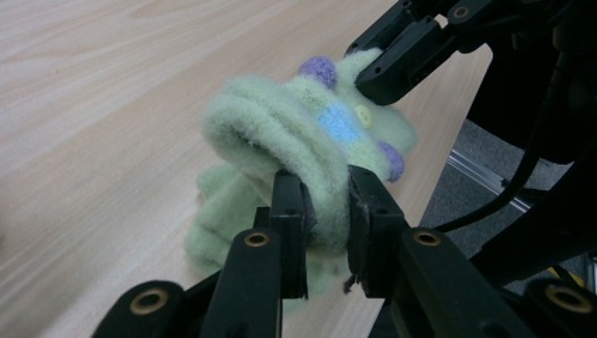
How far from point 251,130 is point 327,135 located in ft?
0.08

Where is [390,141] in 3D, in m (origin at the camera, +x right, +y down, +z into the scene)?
(0.041, -0.012, 0.136)

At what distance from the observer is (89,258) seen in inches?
5.50

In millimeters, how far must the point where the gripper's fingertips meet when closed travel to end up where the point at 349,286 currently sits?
75

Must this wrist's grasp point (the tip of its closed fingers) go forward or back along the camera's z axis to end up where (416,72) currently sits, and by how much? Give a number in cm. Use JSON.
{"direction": "forward", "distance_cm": 1.9}

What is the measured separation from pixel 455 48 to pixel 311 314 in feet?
0.45

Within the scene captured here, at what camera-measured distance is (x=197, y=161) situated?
0.589ft

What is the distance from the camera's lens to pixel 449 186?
41.49 inches

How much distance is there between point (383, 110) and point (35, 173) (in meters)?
0.17

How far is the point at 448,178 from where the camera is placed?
42.21 inches

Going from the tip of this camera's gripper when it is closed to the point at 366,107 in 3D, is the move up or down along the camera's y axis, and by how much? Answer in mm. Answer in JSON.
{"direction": "up", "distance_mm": 35}

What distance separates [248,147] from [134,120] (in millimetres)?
127

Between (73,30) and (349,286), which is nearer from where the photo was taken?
(349,286)

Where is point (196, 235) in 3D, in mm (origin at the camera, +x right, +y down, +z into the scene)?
(-44, 29, 131)

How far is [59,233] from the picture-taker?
14.2 cm

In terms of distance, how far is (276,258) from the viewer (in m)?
0.06

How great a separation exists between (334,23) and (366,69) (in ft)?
0.61

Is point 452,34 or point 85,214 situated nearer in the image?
point 452,34

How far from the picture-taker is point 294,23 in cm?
27.7

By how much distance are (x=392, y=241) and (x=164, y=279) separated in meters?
0.12

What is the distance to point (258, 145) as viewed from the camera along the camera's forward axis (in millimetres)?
90

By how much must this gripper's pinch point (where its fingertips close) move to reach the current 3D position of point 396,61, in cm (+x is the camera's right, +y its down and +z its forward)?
(3.1, -5.2, 1.3)

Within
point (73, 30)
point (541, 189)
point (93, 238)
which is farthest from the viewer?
point (541, 189)

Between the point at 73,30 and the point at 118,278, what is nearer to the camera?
the point at 118,278

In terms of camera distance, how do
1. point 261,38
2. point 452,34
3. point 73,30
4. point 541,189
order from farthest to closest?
point 541,189, point 261,38, point 73,30, point 452,34

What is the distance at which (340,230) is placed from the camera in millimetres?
86

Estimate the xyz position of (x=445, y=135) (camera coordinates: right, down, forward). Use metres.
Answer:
(0.119, -0.027, 0.248)
